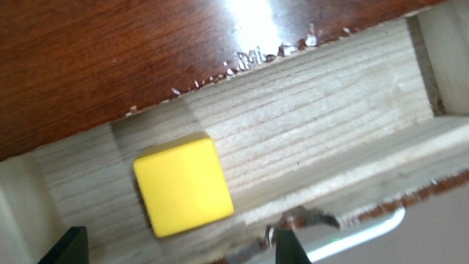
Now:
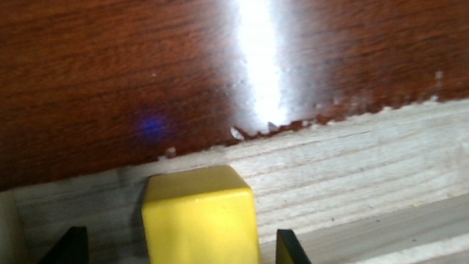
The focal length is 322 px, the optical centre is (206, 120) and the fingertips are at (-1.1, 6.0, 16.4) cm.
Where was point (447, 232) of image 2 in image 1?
[383, 154]
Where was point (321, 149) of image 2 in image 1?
[278, 107]
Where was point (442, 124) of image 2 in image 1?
[377, 71]
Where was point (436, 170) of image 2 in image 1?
[379, 110]
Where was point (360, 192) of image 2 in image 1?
[317, 137]
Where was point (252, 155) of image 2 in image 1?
[222, 120]
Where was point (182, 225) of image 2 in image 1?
[164, 172]
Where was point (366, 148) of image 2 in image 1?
[315, 100]
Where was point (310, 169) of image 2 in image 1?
[272, 125]
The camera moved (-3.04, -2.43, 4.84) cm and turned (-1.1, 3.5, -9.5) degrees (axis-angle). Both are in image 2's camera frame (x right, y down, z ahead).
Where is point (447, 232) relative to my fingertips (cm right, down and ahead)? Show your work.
Same point in image 1: (383, 154)
Lens distortion: small
With the camera's turn undone = (383, 154) rotated by (1.1, -3.5, 9.5) degrees = (351, 173)
Parallax in x = 351 − 447 = -96 px
Pixels from centre = 351 − 206 = 145 px
Depth = (focal length × move right − pixels from centre × move ahead) / parallax = (322 × (-3.04) − 145 × 4.84) / (-96) = (-978.88 − 701.8) / (-96) = -1680.68 / (-96) = 17.5 cm
Right of the camera ≈ 13.2 cm
Down from the camera ≈ 6.2 cm
Offset = (right, down, depth) − fingertips = (13.2, 6.2, 17.5) − (-1.1, 6.0, 16.4) = (14.3, 0.2, 1.1) cm
If I closed now, would that point be between the fingertips? no
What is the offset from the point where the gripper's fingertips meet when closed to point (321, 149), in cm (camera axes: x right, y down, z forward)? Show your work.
Same point in image 1: (278, 107)
Lens distortion: small
With the camera's turn undone = (278, 107) rotated by (1.1, -3.5, 9.5) degrees = (259, 111)
Parallax in x = 259 − 321 = -62 px
Pixels from centre = 259 − 206 = 53 px
Depth = (focal length × move right − pixels from centre × move ahead) / parallax = (322 × (-3.04) − 53 × 4.84) / (-62) = (-978.88 − 256.52) / (-62) = -1235.4 / (-62) = 19.9 cm
Right of the camera = (x − centre x) × depth / focal length = (321 − 206) × 19.9 / 322 = 7.1 cm
Down from the camera = (y − centre y) × depth / focal length = (149 − 120) × 19.9 / 322 = 1.8 cm
Offset = (right, down, depth) − fingertips = (7.1, 1.8, 19.9) − (-1.1, 6.0, 16.4) = (8.2, -4.2, 3.5) cm
If I closed now, would that point be between the fingertips? no
